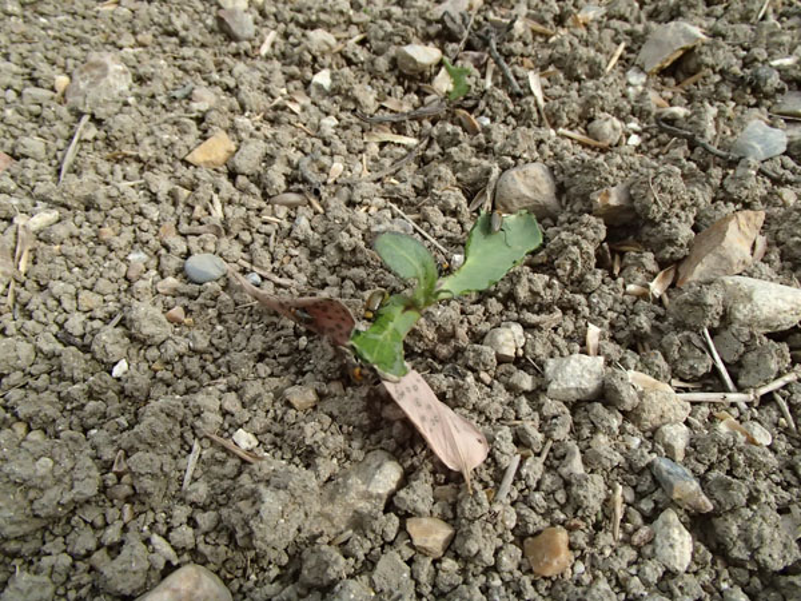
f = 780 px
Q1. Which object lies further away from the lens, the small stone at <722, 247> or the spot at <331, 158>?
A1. The spot at <331, 158>.

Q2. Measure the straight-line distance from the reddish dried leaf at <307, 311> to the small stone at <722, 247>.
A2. 0.110 m.

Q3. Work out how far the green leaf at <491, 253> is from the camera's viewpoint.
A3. 0.196 m.

